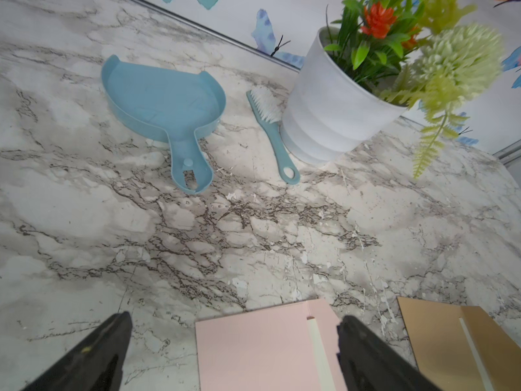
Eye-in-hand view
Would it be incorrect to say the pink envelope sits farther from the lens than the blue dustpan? Yes
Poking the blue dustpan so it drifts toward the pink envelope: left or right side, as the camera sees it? Left
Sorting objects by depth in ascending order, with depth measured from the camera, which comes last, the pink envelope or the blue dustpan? The blue dustpan
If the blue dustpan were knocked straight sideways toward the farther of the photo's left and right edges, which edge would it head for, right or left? Right
